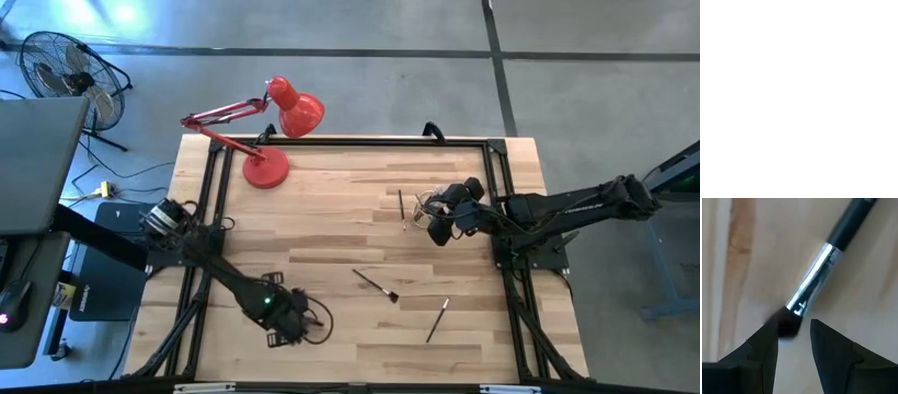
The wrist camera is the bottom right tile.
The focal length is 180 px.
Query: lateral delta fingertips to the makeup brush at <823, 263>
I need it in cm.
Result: It's 1.8 cm to the right.
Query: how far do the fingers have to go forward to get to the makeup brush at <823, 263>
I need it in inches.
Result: Estimated 0.8 in.
